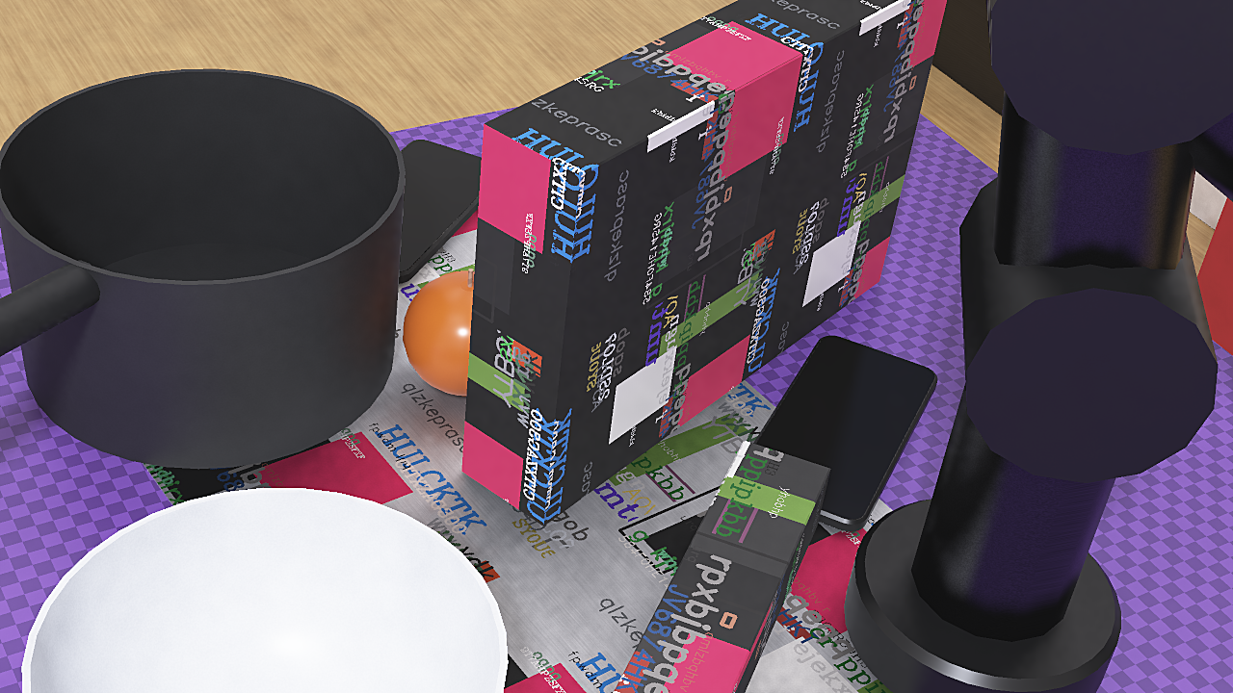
Question: If I'm looking through this camera, how far away is the surface at (421, 341), in mm?
Answer: 886 millimetres

Question: How far off is the pot at (202, 217) from whoever took this picture, in mm?
Answer: 987 millimetres

Question: whats closer to the camera the surface at (234, 599) or the phone at (850, 422)
Answer: The surface at (234, 599)

Question: Would you say the surface at (723, 232) or the surface at (993, 210) is farther from the camera?
Answer: The surface at (723, 232)

